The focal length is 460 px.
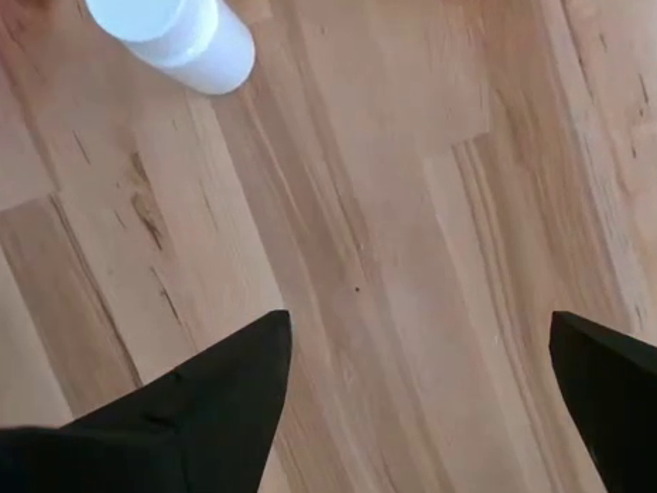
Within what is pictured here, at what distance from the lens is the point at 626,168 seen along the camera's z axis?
0.207 metres

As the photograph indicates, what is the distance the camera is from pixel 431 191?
22.2cm

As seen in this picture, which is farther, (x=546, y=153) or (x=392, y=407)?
(x=392, y=407)

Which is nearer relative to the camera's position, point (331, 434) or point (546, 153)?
point (546, 153)

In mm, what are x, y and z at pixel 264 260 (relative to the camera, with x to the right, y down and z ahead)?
(-31, 7, 239)

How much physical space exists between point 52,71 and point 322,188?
0.148 m

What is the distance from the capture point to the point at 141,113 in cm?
24.1

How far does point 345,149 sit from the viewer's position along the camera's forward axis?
0.227 m

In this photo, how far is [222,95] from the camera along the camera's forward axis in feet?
0.768

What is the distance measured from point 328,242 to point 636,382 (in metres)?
0.172

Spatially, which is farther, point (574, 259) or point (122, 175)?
point (122, 175)

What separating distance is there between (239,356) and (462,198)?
0.167 m

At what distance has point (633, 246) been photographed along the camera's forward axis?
0.686ft

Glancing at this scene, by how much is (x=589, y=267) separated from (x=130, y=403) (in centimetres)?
21.5

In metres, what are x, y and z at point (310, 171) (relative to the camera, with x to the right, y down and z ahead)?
(-0.008, -0.037, 0.231)

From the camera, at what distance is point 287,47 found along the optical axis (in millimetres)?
227

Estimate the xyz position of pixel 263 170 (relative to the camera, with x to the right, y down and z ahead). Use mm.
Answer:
(-32, -38, 234)

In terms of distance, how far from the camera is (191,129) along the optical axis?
23.8 centimetres

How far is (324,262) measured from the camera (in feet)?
0.767

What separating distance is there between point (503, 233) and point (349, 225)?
77 millimetres

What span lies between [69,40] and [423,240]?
7.95 inches
